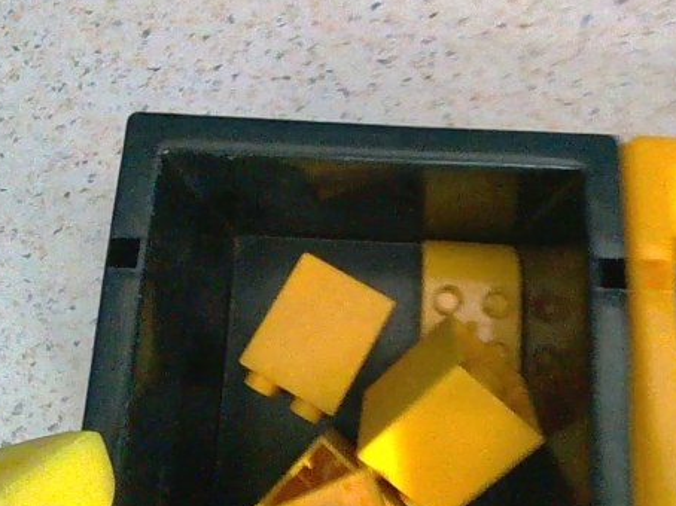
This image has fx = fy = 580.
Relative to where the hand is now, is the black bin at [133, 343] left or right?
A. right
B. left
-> B
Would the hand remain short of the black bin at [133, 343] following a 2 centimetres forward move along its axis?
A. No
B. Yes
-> B
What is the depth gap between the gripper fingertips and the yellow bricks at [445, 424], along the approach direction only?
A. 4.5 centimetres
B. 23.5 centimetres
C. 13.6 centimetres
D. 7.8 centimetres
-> A
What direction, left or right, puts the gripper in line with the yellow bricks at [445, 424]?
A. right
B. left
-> A
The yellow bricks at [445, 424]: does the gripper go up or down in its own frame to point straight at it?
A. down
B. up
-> A
